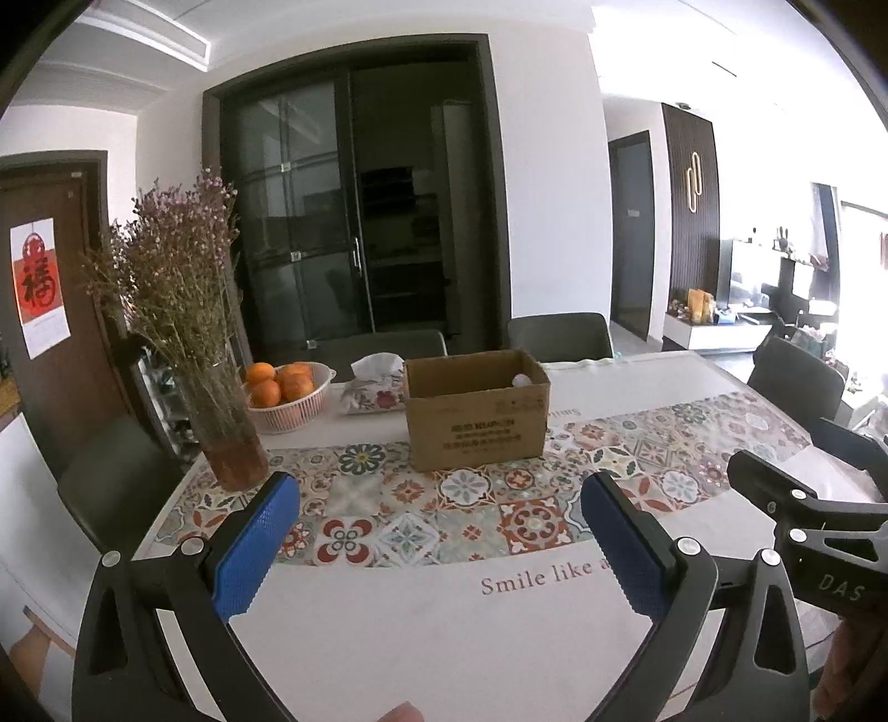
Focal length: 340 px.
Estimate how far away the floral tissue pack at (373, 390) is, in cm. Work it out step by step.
Real size ≈ 13.0 cm
Edges: (370, 355), (375, 411)
Size in pixels = √((375 − 370)² + (411 − 355)²) = 56 px
Distance from the camera = focal length × real size ÷ size in pixels = 340 × 13.0 ÷ 56 = 78.9 cm
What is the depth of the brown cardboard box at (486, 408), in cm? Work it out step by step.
Real size ≈ 23.0 cm
Edges: (406, 418), (548, 402)
Size in pixels = √((548 − 406)² + (418 − 402)²) = 143 px
Distance from the camera = focal length × real size ÷ size in pixels = 340 × 23.0 ÷ 143 = 54.7 cm
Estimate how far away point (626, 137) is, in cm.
245.1
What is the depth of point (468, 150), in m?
1.550
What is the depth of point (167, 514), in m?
0.468
